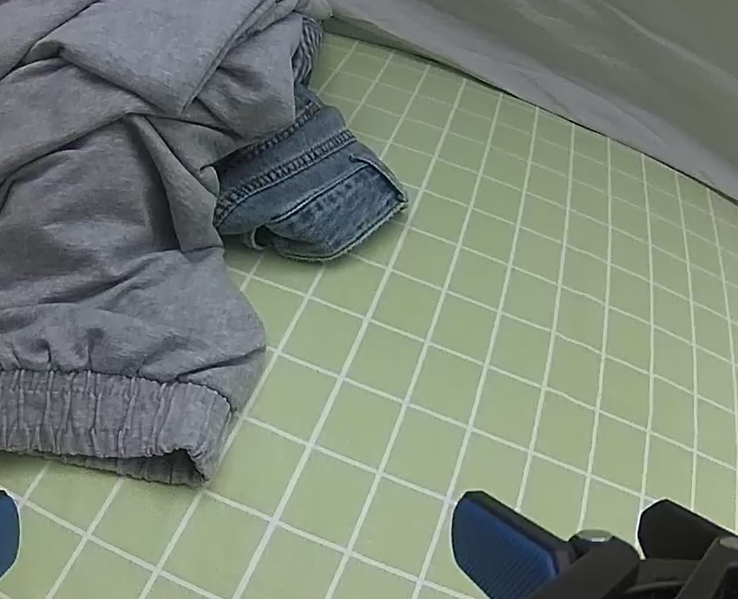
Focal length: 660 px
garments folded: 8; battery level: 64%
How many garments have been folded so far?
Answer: 8 garments have been folded so far.
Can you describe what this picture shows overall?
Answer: A crumpled pile of clothing, with grey fabric and some blue denim, lies on a light green surface marked with white grid lines. Pale grey material runs along the back, and dark gripper parts with blue pads show at the bottom.
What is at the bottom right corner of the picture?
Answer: It is part of a dark gripper with a blue pad.
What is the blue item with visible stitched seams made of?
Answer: Denim
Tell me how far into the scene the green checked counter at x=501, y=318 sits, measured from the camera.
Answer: 42.0 cm
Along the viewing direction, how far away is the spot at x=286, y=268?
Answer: 41.1 cm
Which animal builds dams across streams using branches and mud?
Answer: Beavers build dams across streams using branches and mud.
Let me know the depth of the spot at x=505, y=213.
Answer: 49.6 cm
